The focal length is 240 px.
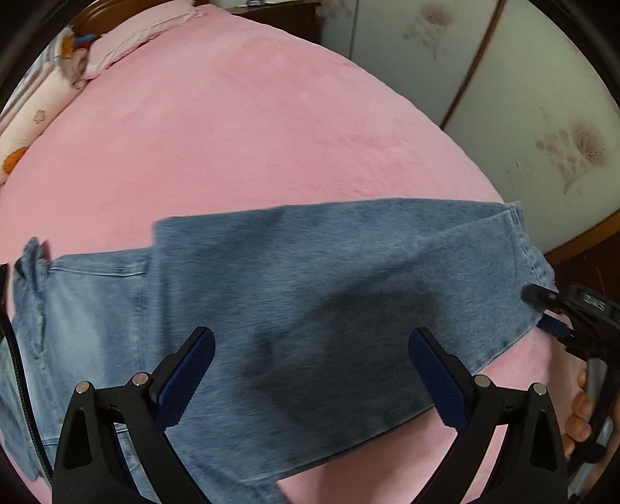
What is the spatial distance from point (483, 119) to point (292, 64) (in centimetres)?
80.5

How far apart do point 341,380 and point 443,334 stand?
0.078 metres

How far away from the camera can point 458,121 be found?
28.37 inches

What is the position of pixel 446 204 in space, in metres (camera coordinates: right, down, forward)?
(0.122, -0.051, 0.182)

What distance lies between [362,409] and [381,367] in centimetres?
3.0

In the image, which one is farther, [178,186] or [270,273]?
[178,186]

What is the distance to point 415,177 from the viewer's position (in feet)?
0.652

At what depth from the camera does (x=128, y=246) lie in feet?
0.564

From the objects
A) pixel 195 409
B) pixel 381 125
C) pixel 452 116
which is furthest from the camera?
pixel 452 116

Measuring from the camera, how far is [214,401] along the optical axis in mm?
122

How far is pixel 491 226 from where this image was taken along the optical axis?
0.179 m

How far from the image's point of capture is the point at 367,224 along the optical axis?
169mm

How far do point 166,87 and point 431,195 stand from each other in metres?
0.443

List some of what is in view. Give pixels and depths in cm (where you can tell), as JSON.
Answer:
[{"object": "blue denim jacket", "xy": [271, 294], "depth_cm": 15.1}, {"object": "pink pillow", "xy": [135, 35]}, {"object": "pink bed", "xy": [252, 128], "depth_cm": 22.1}]

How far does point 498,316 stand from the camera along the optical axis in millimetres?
148

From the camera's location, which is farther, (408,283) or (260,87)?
(260,87)

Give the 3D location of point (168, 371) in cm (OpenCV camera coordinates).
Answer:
(-5.2, 4.1, 7.1)

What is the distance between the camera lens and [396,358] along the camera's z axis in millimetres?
139
